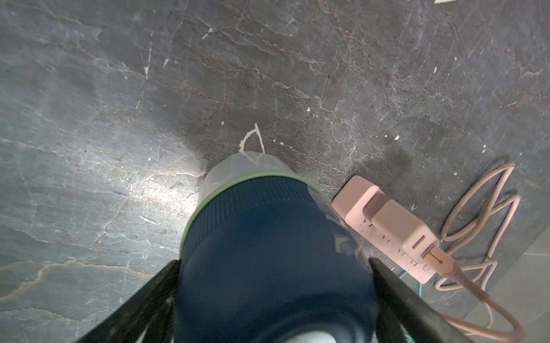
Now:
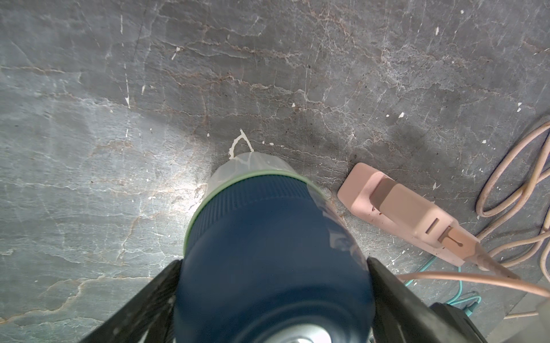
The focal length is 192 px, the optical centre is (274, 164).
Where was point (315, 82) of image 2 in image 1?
[331, 92]
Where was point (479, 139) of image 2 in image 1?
[452, 171]
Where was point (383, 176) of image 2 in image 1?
[378, 190]
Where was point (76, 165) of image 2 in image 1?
[71, 129]
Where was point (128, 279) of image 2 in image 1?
[102, 267]
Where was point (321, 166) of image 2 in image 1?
[322, 173]
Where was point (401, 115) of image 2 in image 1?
[397, 137]
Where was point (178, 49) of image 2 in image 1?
[210, 30]
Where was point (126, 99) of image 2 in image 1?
[145, 68]
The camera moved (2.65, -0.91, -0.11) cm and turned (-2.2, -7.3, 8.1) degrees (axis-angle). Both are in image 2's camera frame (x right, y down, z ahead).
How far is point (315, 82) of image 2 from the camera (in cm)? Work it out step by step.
In image 1: (331, 92)
Lens distortion: small
Without the rotation = (331, 92) rotated by (2.2, 7.3, -8.1) degrees = (348, 70)
Disparity in x = 348 - 315 = 33 px
Pixels from centre = 348 - 274 = 74 px
Depth = (focal length * move right - pixels from centre * move ahead) / disparity = (192 * 2.65 - 74 * (-0.11)) / 33 = (508.8 - (-8.14)) / 33 = 516.94 / 33 = 15.7 cm
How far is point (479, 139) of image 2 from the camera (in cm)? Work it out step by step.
In image 1: (452, 171)
Lens distortion: small
Without the rotation = (452, 171) rotated by (2.2, 7.3, -8.1) degrees = (503, 133)
Disparity in x = 503 - 479 = 24 px
Pixels from centre = 503 - 274 = 229 px
Depth = (focal length * move right - pixels from centre * move ahead) / disparity = (192 * 2.65 - 229 * (-0.11)) / 24 = (508.8 - (-25.19)) / 24 = 533.99 / 24 = 22.2 cm
